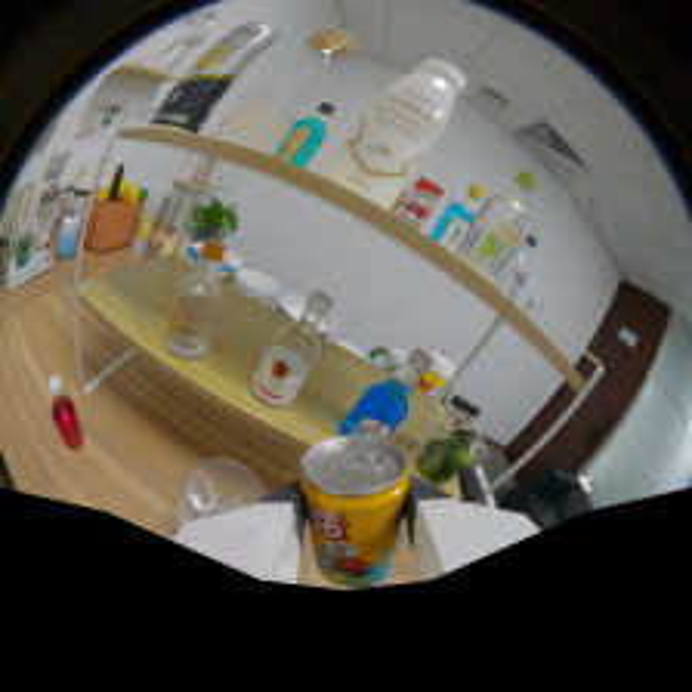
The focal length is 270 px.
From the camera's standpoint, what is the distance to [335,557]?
0.330ft

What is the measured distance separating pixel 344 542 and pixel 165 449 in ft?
0.922

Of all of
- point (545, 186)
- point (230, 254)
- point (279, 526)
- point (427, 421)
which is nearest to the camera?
point (279, 526)

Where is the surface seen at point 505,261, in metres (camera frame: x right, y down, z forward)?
(0.103, -0.057, 0.147)

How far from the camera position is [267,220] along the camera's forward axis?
179.7 centimetres

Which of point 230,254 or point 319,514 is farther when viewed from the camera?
point 230,254

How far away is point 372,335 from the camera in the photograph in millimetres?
2133

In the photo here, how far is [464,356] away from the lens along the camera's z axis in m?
2.165

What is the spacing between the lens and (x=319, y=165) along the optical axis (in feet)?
5.278

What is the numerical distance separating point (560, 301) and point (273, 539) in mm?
2738

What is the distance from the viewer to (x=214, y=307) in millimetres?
190

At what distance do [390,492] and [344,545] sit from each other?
0.035 meters

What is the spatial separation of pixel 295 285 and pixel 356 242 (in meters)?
0.569

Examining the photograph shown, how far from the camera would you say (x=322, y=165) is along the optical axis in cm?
160.7

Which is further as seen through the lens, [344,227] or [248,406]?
[344,227]

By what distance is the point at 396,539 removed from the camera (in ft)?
0.358

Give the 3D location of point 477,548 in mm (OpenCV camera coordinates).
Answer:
(38, 59, 55)

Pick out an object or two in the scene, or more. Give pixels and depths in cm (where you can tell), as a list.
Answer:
- red round label (282, 372): 19.4 cm
- clear empty glass (217, 489)
- yellow drink can (353, 508): 9.0 cm
- wooden table (125, 418): 25.0 cm
- clear round decanter (193, 319)
- wooden shelf (310, 186): 12.6 cm
